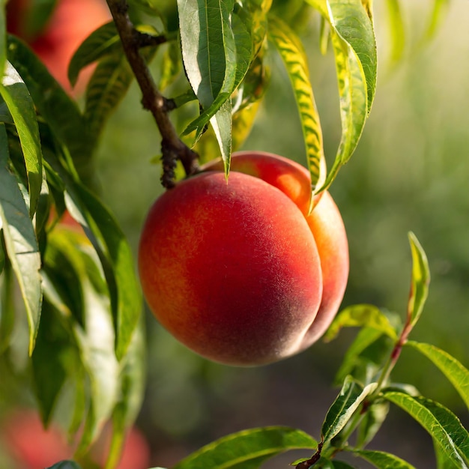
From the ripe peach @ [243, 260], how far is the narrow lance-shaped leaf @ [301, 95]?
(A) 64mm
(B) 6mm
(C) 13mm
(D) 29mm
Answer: (A) 64mm
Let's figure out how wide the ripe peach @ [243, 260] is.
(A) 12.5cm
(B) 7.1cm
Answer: (B) 7.1cm
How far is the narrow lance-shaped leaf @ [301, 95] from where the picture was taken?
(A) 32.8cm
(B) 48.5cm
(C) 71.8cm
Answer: (A) 32.8cm
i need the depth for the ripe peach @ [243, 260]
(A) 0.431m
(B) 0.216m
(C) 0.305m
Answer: (C) 0.305m
